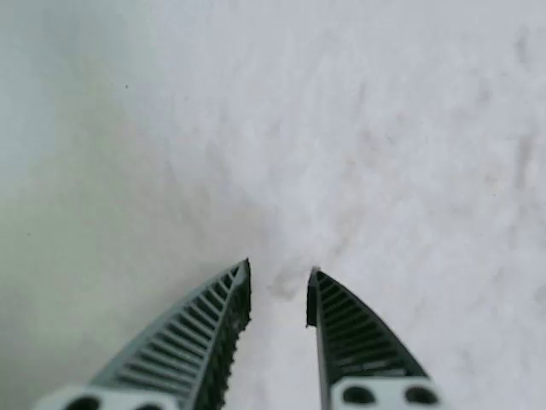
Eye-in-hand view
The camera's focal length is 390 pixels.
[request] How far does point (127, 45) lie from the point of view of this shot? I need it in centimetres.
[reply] 14.9
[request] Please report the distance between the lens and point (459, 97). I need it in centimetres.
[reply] 13.5
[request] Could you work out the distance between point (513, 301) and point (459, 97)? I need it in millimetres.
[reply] 72
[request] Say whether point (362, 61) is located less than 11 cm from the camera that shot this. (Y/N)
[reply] N
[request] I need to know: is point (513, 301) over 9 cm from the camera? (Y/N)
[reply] Y
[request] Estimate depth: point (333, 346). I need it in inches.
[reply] 3.7
